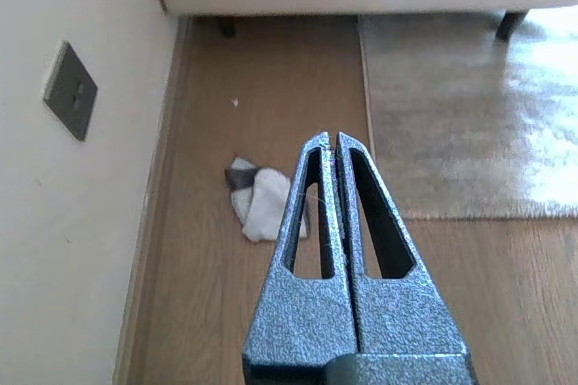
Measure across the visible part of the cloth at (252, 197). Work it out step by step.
True size ≈ 12.4 cm
Edges: (242, 232), (261, 167)
Size in pixels = sqrt((261 - 242)^2 + (232 - 167)^2) = 68 px
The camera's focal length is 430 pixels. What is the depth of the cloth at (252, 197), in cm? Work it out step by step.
Distance = focal length * true size / size in pixels = 430 * 12.4 / 68 = 78.4 cm
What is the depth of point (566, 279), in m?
0.736
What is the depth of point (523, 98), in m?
0.907
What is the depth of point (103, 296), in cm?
57.6
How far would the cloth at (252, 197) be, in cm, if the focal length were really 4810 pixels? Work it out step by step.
Distance = focal length * true size / size in pixels = 4810 * 12.4 / 68 = 877.1 cm
